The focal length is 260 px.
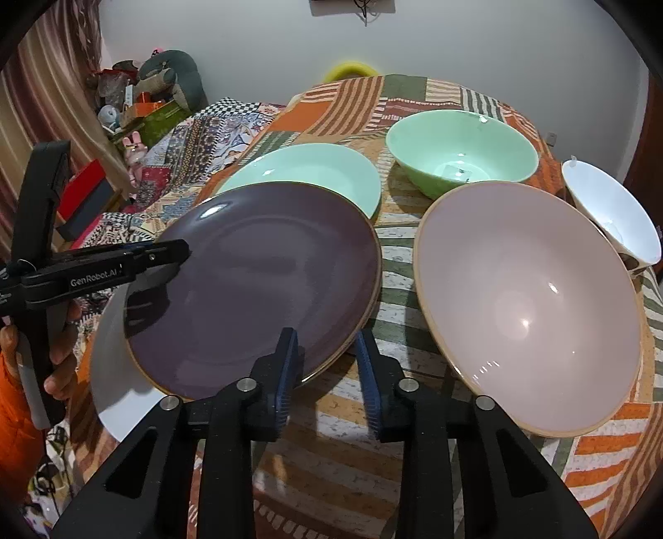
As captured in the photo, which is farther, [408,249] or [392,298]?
[408,249]

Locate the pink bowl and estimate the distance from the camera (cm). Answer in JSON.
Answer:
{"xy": [531, 299], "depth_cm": 13.1}

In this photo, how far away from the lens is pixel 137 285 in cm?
16.7

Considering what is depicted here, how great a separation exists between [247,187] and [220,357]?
0.147 m

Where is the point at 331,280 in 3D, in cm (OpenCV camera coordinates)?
(0.5, 0.3, 15.9)

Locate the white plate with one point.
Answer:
(112, 373)

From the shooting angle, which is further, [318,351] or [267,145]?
[267,145]

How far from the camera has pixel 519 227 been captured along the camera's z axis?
0.133m

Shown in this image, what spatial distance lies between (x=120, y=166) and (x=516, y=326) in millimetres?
1811

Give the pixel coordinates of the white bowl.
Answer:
(613, 216)

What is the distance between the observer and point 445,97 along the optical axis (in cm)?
43.9

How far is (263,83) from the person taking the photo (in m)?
1.147

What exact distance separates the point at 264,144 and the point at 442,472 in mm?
558

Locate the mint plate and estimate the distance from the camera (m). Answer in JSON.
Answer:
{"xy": [307, 170], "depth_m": 0.280}

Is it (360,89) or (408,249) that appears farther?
(360,89)

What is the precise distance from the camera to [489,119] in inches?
7.60

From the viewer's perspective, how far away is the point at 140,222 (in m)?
0.489

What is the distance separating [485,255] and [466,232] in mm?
23

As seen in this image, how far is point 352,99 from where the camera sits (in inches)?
20.58

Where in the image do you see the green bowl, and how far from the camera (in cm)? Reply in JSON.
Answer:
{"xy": [460, 154], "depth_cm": 22.7}

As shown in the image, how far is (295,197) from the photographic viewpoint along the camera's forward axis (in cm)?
20.0

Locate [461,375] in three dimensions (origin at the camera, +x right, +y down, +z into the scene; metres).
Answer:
(0.048, 0.035, 0.076)

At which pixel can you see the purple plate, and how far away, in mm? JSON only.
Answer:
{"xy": [253, 282], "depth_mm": 174}
